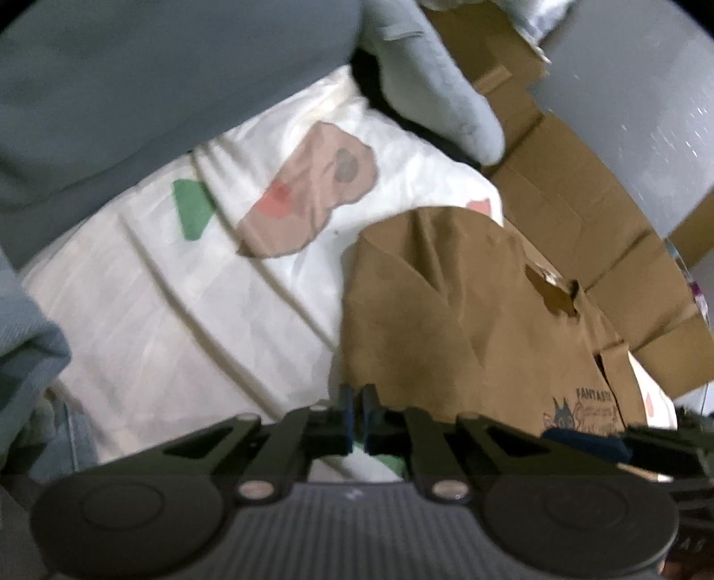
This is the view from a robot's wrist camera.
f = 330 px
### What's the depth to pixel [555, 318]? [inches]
14.4 inches

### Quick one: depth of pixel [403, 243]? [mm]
253 millimeters

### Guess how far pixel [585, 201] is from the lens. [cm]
47.1 centimeters

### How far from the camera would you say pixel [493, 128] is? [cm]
35.2 centimeters

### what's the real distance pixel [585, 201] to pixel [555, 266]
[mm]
150 millimeters

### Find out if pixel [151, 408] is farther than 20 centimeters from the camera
no

